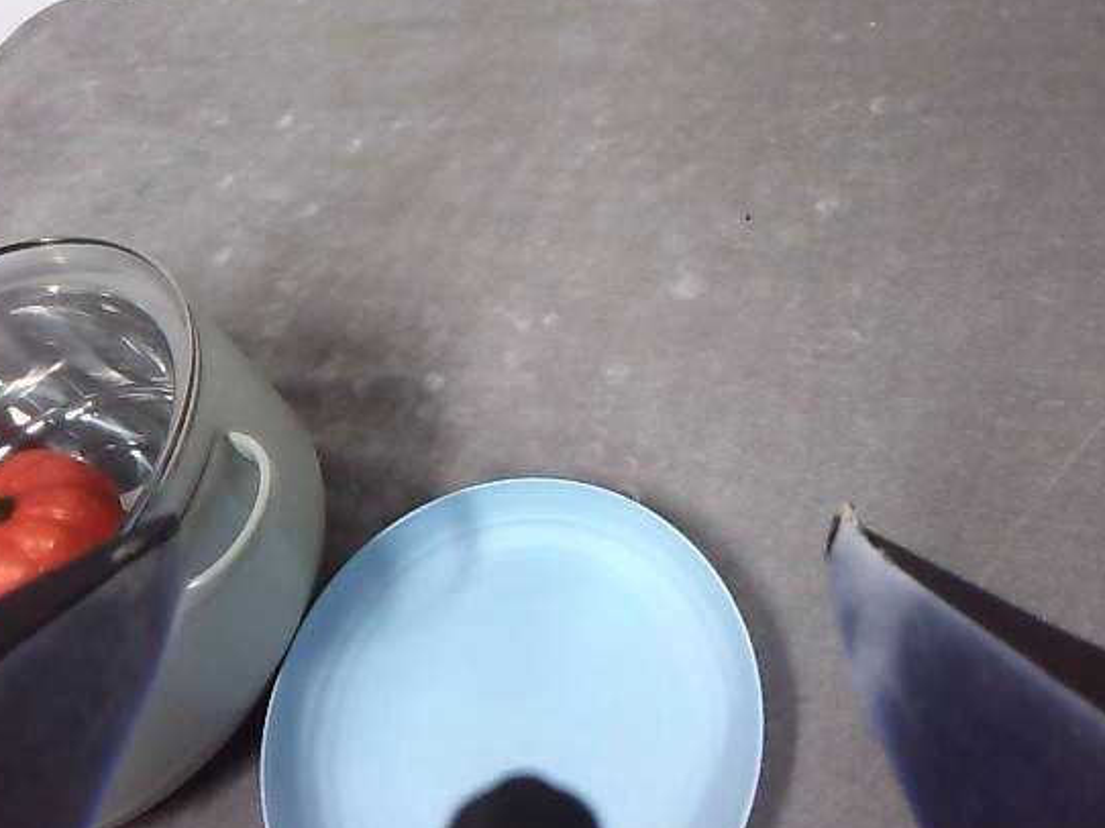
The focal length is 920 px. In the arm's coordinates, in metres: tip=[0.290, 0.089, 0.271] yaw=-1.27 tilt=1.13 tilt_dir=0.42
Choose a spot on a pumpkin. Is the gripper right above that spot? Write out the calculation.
Pumpkin: at (17, 525)
Going straight down, the gripper lands: below the image
Gap right in the image ≈ -0.242 m
Gap up in the image ≈ 0.133 m
Image right, in the arm's axes = (cos(yaw), sin(yaw)) = (cos(-1.27), sin(-1.27)) = (0.296, -0.955)
Image up, in the arm's axes = (-sin(yaw), cos(yaw)) = (0.955, 0.296)
Move = gap right * image right + gap up * image up = -0.242 * (0.296, -0.955) + 0.133 * (0.955, 0.296) = (0.055, 0.270) m
Target = tip + move = (0.290, 0.089) + (0.055, 0.270) = (0.345, 0.359) m
Length of the move = sqrt(0.055^2 + 0.270^2) = 0.276 m
Lined up (within 0.02 m)? 0.276 >= 0.02, so no
